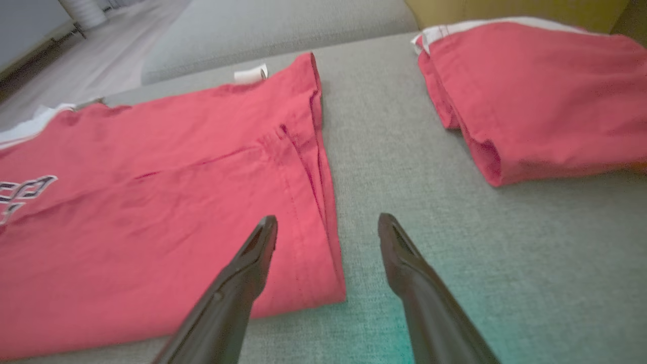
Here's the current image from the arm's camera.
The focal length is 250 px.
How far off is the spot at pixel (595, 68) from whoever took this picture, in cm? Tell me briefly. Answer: Estimated at 14.5 cm.
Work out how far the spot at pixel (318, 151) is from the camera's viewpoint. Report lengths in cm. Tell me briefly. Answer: Roughly 16.3 cm.
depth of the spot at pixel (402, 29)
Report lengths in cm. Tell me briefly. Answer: I'd estimate 43.1 cm.
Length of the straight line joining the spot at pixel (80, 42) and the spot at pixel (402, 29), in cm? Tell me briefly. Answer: ~300.5 cm
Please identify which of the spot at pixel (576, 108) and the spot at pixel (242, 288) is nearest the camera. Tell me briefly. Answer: Closer: the spot at pixel (242, 288)
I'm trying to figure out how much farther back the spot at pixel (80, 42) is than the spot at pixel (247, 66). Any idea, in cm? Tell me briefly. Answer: 176.7 cm, approximately.
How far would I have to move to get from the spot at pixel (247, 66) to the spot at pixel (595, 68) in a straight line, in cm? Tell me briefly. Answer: Somewhere around 30.6 cm.
